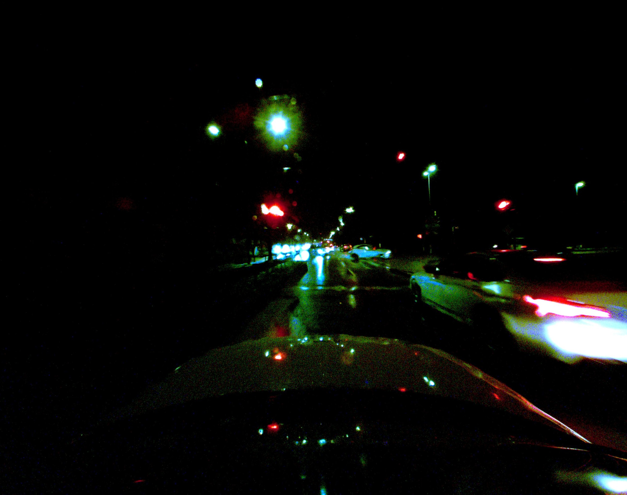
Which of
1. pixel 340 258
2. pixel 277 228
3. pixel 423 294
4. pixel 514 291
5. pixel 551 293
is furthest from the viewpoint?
pixel 340 258

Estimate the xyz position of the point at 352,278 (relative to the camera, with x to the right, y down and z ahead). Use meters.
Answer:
(1.58, 1.48, 10.78)

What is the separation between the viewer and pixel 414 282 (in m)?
6.21

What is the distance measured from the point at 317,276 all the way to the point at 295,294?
4.23 meters

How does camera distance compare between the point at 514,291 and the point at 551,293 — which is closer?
the point at 551,293

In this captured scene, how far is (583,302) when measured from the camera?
2483 millimetres

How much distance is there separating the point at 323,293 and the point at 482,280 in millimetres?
4685

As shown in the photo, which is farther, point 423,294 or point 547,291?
point 423,294

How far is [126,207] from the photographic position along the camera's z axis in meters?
3.80

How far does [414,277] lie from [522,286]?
10.5ft

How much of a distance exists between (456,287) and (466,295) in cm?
33

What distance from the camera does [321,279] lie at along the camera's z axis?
1039 cm

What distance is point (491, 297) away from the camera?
10.9ft

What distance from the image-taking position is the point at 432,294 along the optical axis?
16.8 feet

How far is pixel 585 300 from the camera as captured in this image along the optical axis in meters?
2.49

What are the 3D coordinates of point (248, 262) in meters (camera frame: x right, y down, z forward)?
(-5.48, 1.31, 18.47)

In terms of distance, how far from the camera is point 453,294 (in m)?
4.22

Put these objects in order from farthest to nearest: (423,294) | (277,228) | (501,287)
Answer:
(277,228) → (423,294) → (501,287)

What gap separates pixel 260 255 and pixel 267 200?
8.84 meters

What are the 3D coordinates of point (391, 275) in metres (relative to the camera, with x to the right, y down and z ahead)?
(3.64, 1.44, 11.60)

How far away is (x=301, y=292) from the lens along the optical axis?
7.72 meters

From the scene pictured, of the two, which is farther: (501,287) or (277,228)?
(277,228)

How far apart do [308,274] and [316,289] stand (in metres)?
4.46
